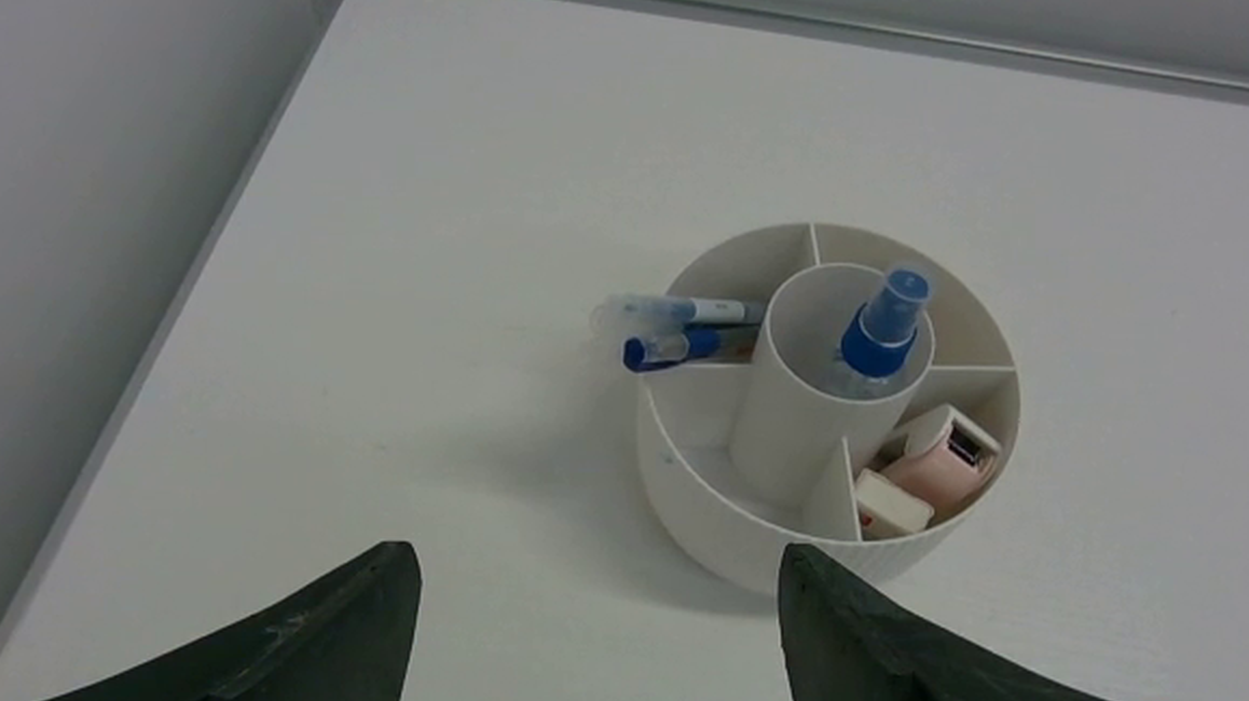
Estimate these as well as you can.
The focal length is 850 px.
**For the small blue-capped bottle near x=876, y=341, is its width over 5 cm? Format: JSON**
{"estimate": false}

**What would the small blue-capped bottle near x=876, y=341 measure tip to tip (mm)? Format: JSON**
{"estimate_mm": 50}

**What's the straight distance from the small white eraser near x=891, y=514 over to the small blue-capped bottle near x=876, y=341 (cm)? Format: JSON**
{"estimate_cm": 6.7}

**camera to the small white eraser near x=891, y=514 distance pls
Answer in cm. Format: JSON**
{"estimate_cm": 31.2}

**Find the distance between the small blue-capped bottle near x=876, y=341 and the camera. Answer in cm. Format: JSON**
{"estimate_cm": 28.4}

